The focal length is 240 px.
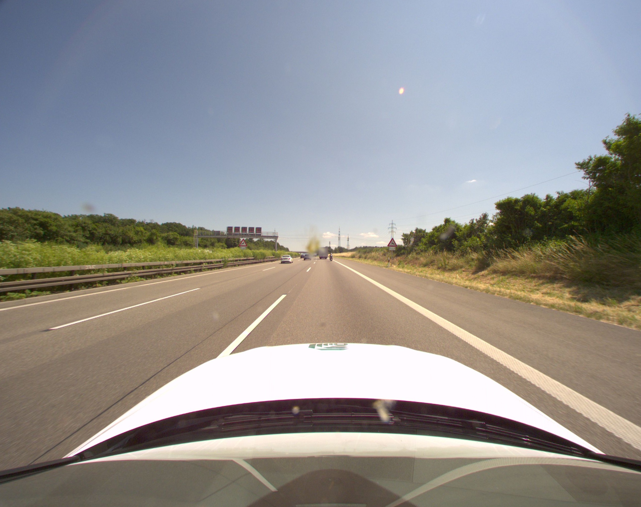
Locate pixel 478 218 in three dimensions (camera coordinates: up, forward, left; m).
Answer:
(2.79, 20.34, -13.01)

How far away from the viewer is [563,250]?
35.7ft

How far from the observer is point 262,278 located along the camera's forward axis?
593 inches

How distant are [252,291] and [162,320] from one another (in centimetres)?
429

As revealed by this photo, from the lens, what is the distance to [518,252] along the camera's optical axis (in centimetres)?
1349

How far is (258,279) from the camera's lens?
14950 mm

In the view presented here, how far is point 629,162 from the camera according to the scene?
939cm

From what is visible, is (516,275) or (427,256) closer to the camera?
(516,275)

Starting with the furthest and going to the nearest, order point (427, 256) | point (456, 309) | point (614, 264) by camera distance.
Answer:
point (427, 256) > point (614, 264) > point (456, 309)

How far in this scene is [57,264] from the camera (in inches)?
387

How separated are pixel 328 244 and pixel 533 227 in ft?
183

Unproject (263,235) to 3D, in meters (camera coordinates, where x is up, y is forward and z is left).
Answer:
(4.20, 62.66, 16.02)

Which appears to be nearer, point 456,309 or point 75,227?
point 456,309

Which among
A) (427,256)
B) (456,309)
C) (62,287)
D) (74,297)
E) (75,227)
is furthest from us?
(75,227)

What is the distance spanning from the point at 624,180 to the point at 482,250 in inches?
313

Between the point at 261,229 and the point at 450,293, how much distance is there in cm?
5932

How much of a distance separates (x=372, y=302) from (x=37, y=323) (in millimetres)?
8469

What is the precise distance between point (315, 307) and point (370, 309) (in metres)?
1.58

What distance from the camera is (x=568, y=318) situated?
209 inches

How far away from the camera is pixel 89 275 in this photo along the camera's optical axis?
36.2 ft

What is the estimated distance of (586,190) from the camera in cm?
1220

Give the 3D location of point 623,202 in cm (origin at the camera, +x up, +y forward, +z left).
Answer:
(189, 934, -1163)
